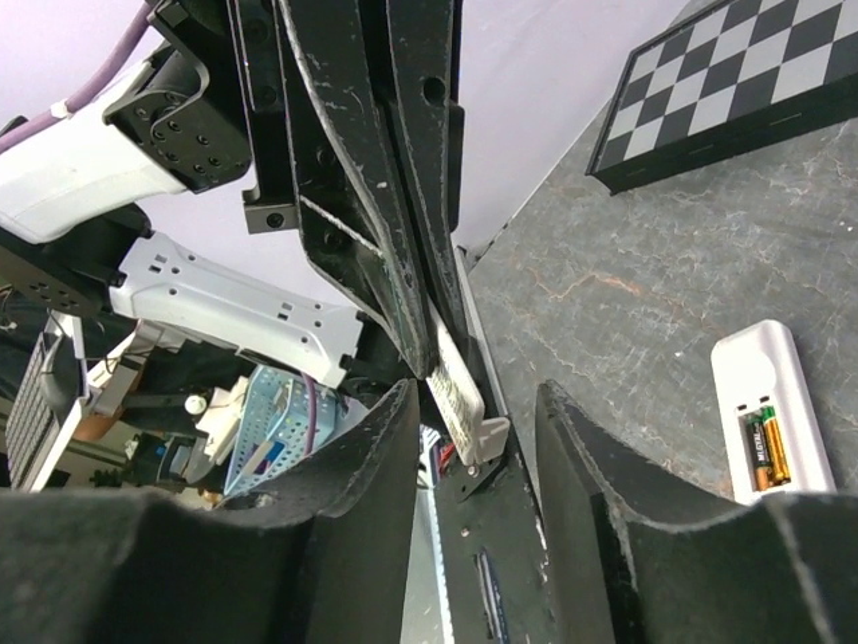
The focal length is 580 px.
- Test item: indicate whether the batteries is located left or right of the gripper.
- Right
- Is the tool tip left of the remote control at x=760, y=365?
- Yes
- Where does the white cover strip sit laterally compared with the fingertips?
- Left by 0.5 cm
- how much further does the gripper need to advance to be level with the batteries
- 6.2 cm
